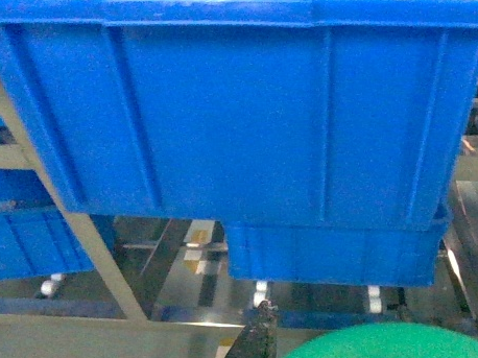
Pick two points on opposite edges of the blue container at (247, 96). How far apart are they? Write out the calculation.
True size ≈ 30.6 cm
Edges: (12, 96), (472, 96)
Size in pixels = 472 − 12 = 460 px
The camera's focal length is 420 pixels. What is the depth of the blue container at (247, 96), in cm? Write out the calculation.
Depth = focal length × true size / size in pixels = 420 × 30.6 / 460 = 27.9 cm
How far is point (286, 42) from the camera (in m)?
0.25
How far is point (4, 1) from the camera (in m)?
0.24
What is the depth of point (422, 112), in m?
0.27
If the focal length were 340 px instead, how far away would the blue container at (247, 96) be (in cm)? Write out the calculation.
Depth = focal length × true size / size in pixels = 340 × 30.6 / 460 = 22.6 cm
